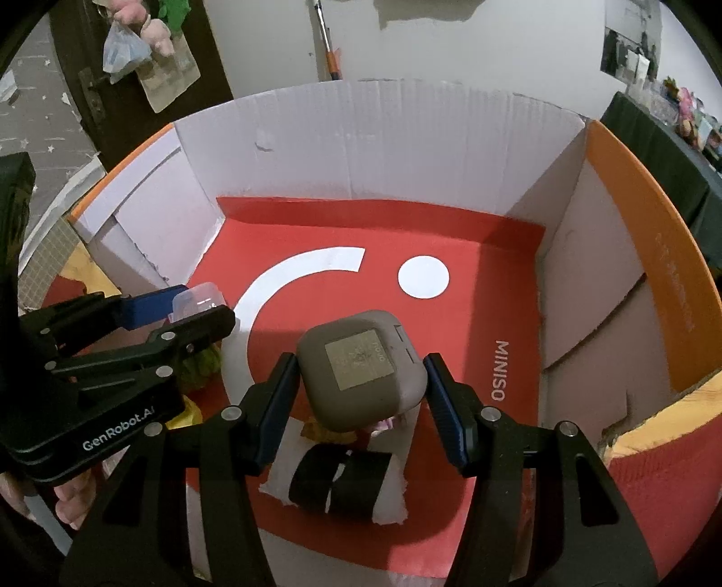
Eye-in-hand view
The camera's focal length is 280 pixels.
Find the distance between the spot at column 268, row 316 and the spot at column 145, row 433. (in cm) About 11.9 cm, straight-line.
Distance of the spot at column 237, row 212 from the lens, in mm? Looks like 219 mm.
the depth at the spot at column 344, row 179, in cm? Approximately 17.3 cm.
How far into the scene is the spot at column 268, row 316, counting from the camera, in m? 0.172 m, roughly.
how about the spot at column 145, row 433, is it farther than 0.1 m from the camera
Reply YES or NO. NO
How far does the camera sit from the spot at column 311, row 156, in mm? It's roughly 165 mm from the lens.
